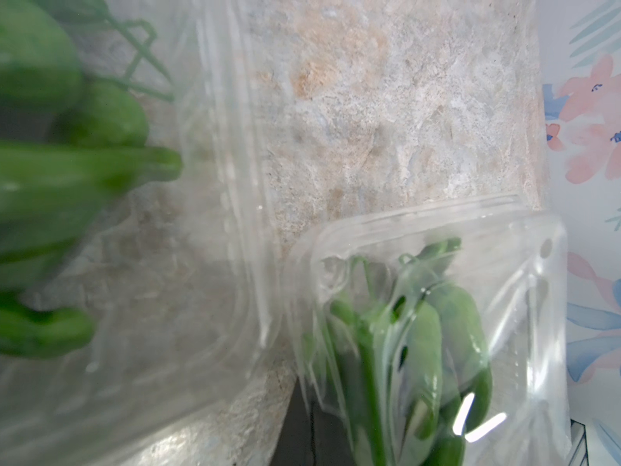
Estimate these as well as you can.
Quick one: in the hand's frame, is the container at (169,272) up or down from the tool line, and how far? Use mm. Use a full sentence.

The up/down move of the end effector in its own frame that lines it up with the container at (169,272) is 32 mm up.

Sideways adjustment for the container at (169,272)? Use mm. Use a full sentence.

Centering the tool tip on the container at (169,272) calls for a sideways translation of 55 mm to the left.

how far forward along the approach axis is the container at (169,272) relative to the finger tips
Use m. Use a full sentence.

Along where the gripper points, the separation between its tips and the container at (169,272) is 0.021 m.

